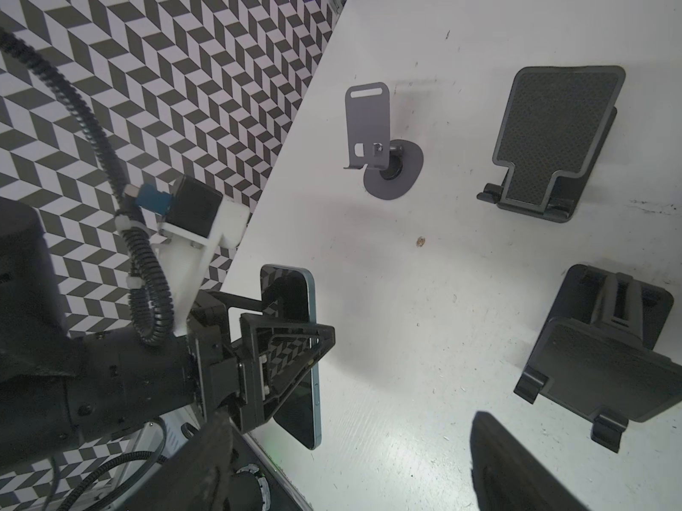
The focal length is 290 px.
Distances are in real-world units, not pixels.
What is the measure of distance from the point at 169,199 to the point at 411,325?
25.9cm

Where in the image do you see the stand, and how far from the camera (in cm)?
[371,128], 32.1 cm

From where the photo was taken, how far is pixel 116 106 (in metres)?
0.38

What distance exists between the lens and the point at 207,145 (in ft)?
1.54

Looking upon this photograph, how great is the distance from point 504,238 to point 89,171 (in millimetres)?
511

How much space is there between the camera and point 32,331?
12.1 cm

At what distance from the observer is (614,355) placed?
0.16m

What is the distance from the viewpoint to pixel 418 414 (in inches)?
11.54

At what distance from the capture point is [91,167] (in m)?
0.38

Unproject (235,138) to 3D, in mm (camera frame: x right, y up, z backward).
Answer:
(-179, 188, -500)

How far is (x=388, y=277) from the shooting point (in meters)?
0.35

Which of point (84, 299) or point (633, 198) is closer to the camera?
point (633, 198)

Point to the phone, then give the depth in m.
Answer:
(299,416), 0.241 m

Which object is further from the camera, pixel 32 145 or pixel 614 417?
pixel 32 145

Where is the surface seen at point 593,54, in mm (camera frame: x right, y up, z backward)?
(256, 193, -297)

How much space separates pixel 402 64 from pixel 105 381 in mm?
483

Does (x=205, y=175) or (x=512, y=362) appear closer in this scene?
(x=512, y=362)

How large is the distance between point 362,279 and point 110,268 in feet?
1.23

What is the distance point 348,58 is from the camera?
19.63 inches
